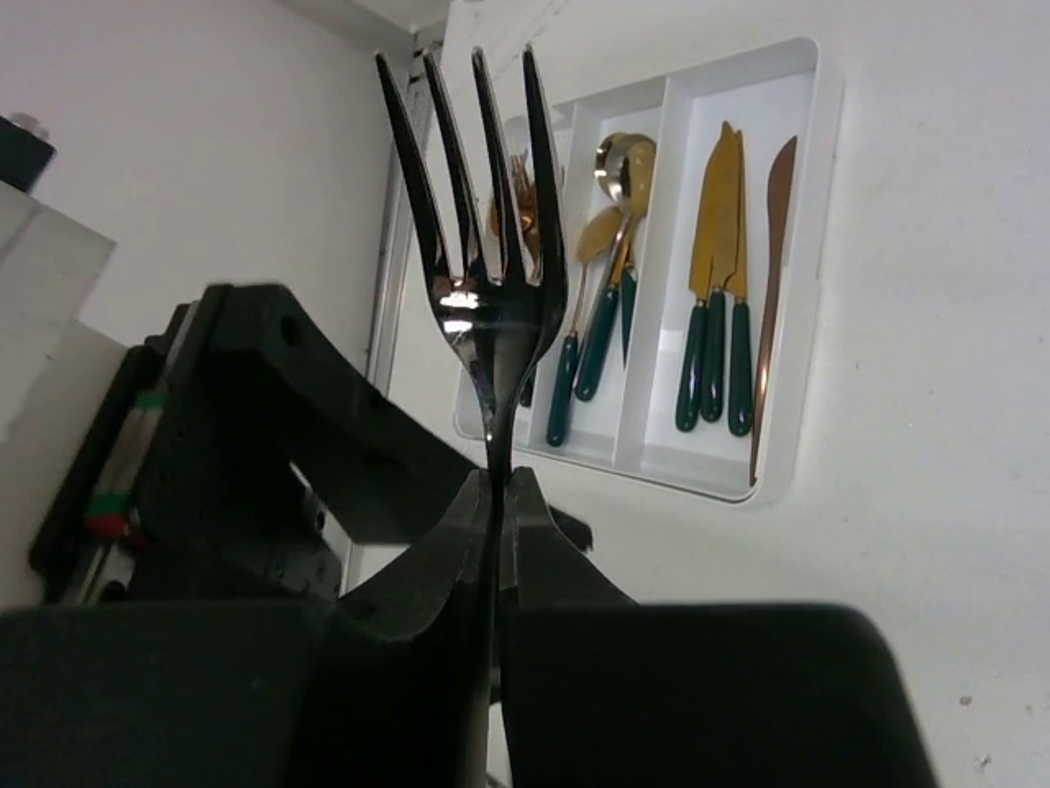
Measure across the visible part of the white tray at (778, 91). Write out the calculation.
Actual span ≈ 27.2 cm
Edges: (652, 481), (704, 64)
Span in the image = sqrt((704 - 652)^2 + (481 - 64)^2) = 420 px
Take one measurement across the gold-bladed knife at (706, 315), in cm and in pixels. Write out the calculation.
Actual span ≈ 19.6 cm
Edges: (692, 427), (730, 127)
Span in the image = sqrt((730 - 692)^2 + (427 - 127)^2) = 302 px
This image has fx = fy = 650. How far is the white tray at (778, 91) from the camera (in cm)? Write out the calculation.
Distance from the camera = focal length * actual span / span in the image = 650 * 27.2 / 420 = 42.1 cm
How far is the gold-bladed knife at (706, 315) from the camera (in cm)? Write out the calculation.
Distance from the camera = focal length * actual span / span in the image = 650 * 19.6 / 302 = 42.2 cm
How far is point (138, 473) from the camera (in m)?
0.117
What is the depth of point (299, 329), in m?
0.150
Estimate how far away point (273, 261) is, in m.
0.715
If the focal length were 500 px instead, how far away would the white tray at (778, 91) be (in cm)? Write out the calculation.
Distance from the camera = focal length * actual span / span in the image = 500 * 27.2 / 420 = 32.4 cm
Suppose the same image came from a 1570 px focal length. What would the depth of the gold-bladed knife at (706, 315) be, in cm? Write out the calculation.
Distance from the camera = focal length * actual span / span in the image = 1570 * 19.6 / 302 = 101.9 cm
